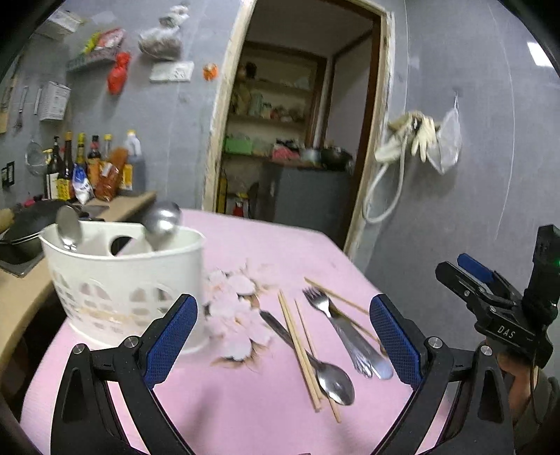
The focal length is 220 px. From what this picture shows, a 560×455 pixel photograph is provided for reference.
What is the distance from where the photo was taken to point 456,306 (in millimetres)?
541

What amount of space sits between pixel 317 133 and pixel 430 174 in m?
1.446

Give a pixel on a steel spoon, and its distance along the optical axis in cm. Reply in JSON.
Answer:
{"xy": [334, 384], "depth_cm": 17.9}

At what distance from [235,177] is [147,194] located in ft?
4.632

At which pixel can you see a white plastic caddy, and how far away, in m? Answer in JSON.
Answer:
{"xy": [123, 279], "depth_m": 0.124}

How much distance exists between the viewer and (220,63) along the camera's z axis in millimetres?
613

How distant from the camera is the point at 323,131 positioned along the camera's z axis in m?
1.838

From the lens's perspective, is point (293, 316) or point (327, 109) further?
point (327, 109)

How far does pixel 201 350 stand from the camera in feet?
0.605

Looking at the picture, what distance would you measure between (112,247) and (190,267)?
132 millimetres

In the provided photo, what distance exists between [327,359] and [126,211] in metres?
0.644

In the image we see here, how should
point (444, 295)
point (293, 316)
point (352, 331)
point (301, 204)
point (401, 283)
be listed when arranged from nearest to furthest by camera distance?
point (352, 331), point (293, 316), point (444, 295), point (401, 283), point (301, 204)

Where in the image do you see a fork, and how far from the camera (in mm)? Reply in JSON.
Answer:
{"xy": [336, 328], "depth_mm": 264}

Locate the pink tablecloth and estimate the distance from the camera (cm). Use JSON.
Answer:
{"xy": [244, 412], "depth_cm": 13.9}

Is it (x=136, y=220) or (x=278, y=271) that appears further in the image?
(x=136, y=220)

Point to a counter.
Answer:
[21,297]

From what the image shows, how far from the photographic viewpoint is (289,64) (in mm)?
1705

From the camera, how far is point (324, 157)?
1367 mm

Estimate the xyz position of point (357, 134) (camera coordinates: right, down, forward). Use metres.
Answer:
(0.519, -0.690, 1.287)

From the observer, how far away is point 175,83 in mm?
603

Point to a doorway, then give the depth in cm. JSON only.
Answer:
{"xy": [297, 140], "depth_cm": 207.0}

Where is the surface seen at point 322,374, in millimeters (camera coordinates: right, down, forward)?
(44, 146, 190)

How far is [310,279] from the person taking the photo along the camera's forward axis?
372mm
